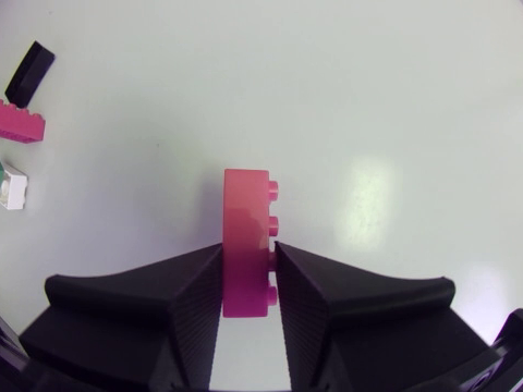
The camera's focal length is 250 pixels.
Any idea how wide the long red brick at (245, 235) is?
Edge to edge, the long red brick at (245, 235) spans 0.9 inches.

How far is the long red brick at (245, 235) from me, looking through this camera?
The depth of the long red brick at (245, 235) is 4.7 inches.

